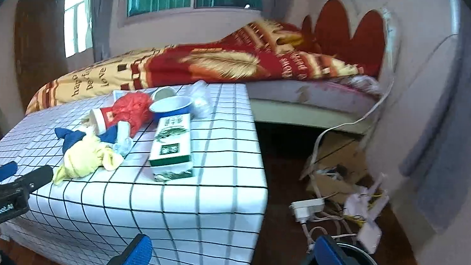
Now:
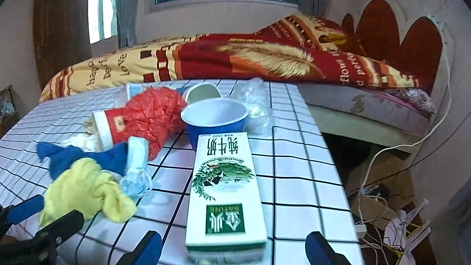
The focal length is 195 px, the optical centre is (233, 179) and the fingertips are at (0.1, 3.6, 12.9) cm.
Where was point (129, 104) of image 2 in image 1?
[116, 103]
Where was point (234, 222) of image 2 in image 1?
[174, 149]
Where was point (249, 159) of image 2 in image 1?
[187, 125]
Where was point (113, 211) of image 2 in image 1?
[108, 164]
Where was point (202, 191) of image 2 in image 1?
[159, 140]
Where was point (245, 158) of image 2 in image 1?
[185, 125]
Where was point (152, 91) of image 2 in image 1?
[131, 94]
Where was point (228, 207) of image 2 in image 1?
[172, 145]
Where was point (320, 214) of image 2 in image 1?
[235, 155]
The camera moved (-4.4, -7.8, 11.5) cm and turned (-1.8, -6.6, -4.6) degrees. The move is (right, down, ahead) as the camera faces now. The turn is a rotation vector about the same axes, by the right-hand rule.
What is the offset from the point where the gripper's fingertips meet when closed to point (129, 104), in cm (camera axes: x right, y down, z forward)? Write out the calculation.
Same point in image 1: (116, 103)
Lens distortion: too large to triangulate
Depth by eye ≈ 21.0 cm
Right of the camera ≈ -13.3 cm
Down from the camera ≈ -9.6 cm
Offset = (right, down, depth) − fingertips = (-13.3, -9.6, 21.0) − (0.1, 3.6, 12.9) = (-13.4, -13.2, 8.1) cm
Between the fingers? no
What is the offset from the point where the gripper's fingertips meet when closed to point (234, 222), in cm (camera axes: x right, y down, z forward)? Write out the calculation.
Same point in image 1: (174, 149)
Lens distortion: small
With the camera's turn undone = (174, 149) rotated by (1.8, 6.6, 4.6) degrees = (200, 140)
Disparity in y = 140 − 222 = -82 px
Pixels from centre = 140 − 179 = -39 px
Depth = (focal length × move down − pixels from centre × move ahead) ÷ disparity = (195 × (-7.8) − (-39) × 11.5) ÷ (-82) = (-1521 − (-448.5)) ÷ (-82) = -1072.5 ÷ (-82) = 13.1 cm
Right of the camera = (x − centre x) × depth ÷ focal length = (234 − 233) × 13.1 ÷ 195 = 0.1 cm
Down from the camera = (y − centre y) × depth ÷ focal length = (222 − 179) × 13.1 ÷ 195 = 2.9 cm
Offset = (right, down, depth) − fingertips = (0.1, 2.9, 13.1) − (0.1, 3.6, 12.9) = (0.0, -0.7, 0.2) cm
Between the fingers? yes
